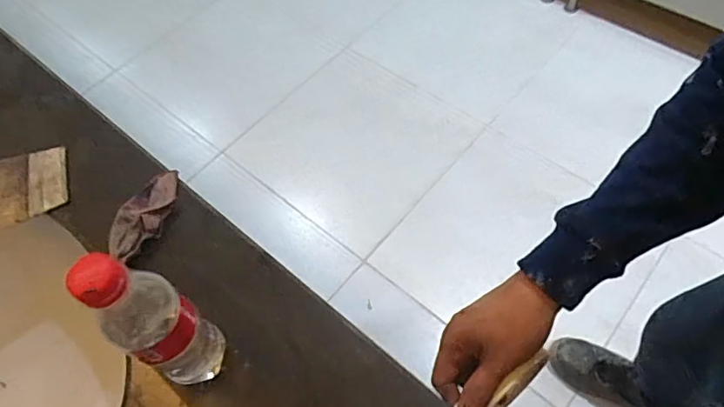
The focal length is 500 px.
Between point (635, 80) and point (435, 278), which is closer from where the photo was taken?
point (435, 278)

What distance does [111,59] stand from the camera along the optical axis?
1.747 m

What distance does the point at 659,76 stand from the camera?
168.0cm

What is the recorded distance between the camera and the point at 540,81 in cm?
174.6

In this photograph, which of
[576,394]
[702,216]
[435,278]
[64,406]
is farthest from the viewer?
[435,278]

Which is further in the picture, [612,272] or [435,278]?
[435,278]

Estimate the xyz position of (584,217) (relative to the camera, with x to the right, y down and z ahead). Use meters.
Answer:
(0.181, 0.012, 0.405)

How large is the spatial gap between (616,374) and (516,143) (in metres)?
0.771

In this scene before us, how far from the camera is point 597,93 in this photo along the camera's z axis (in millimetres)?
1694

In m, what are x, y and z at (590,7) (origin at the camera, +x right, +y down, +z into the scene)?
(0.886, -0.761, 1.932)

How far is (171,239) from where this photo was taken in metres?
0.521

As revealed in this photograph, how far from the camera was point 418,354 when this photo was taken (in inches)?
49.09

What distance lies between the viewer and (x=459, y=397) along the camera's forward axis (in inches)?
16.60

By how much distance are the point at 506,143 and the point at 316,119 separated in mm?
619

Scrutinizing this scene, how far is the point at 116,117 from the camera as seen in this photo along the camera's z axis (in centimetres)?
166.4

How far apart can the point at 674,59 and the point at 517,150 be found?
64.9 centimetres

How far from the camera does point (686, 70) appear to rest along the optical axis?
1.698 meters

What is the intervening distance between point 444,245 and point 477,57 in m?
0.853

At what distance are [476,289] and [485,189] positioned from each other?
0.324 m

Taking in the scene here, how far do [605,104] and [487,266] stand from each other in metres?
0.724

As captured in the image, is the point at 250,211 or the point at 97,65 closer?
the point at 250,211

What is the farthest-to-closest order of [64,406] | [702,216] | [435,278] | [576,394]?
1. [435,278]
2. [576,394]
3. [64,406]
4. [702,216]

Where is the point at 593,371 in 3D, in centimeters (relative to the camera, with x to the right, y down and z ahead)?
(51.7, 37.7, 111.3)
